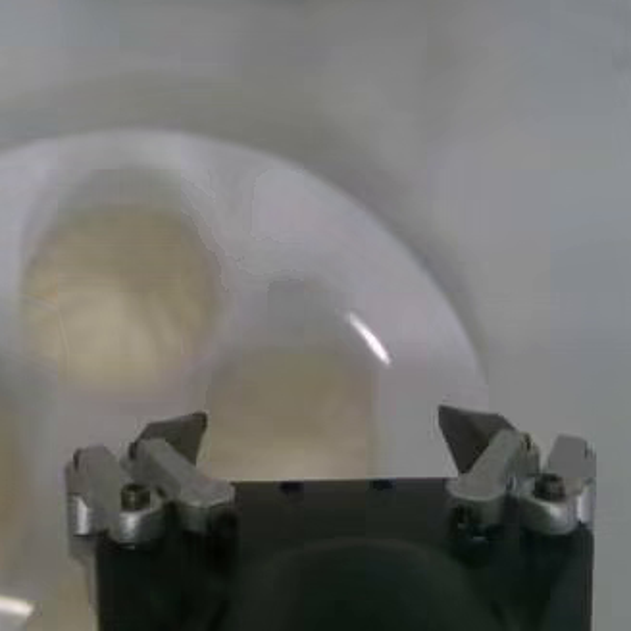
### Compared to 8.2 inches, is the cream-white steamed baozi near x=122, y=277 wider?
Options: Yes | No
No

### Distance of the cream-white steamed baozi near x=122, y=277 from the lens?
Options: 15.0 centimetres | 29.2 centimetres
29.2 centimetres

